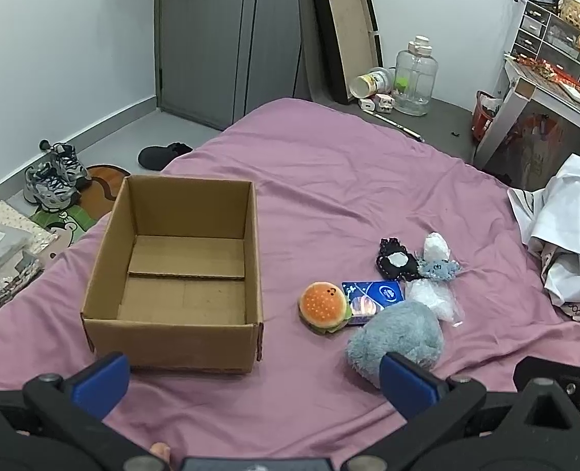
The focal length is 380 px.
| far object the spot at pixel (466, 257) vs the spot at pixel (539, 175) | The spot at pixel (539, 175) |
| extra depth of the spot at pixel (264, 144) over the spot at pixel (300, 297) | 22.9 centimeters |
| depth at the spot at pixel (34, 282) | 39.3 centimeters |
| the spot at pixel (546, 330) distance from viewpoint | 41.1 centimeters |
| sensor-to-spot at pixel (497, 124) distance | 78.0 centimeters |
